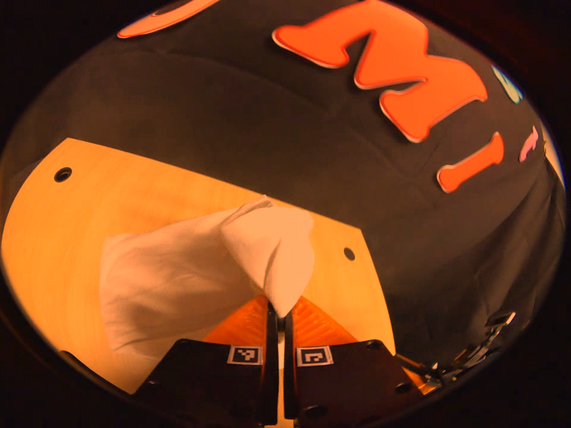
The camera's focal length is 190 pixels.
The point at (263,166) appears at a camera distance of 18.3 inches.
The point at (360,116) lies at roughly 11.9 inches from the camera.
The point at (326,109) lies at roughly 11.9 inches from the camera.
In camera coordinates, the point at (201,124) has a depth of 13.5 inches.
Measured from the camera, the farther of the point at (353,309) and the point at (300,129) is the point at (353,309).
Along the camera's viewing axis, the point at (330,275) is 20.3 inches out.
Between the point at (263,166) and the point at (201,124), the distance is 7.7 inches.
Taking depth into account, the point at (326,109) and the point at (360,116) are 2.7 inches apart.
